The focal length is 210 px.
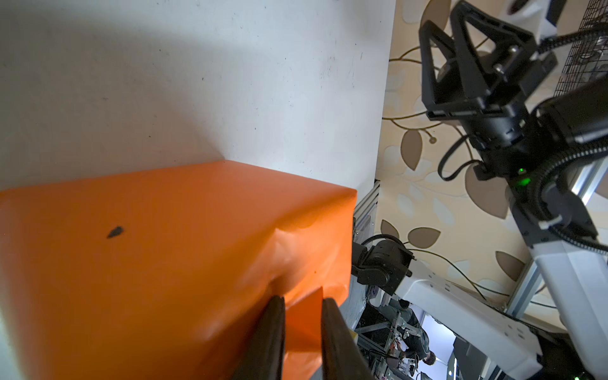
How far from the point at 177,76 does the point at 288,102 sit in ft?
0.422

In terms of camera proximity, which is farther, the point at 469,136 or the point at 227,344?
the point at 469,136

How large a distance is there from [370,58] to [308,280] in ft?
1.448

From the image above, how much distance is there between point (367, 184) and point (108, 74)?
0.546 m

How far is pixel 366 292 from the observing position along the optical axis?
892mm

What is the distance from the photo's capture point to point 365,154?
51.8 cm

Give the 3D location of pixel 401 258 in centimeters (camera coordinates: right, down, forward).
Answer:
(18.6, 12.2, 40.2)

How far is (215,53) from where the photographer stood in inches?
6.77

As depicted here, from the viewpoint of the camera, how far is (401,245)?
44.7 cm

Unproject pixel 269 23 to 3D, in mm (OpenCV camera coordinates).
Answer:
(-33, -153, 209)

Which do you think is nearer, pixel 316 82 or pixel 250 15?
pixel 250 15

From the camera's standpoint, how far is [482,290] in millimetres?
631

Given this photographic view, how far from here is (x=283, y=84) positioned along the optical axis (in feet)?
0.792

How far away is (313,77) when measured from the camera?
284 millimetres

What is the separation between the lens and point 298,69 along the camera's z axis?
25.7 centimetres

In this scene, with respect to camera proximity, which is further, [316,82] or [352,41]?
[352,41]

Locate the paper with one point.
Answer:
[148,263]

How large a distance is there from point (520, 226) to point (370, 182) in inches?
13.90
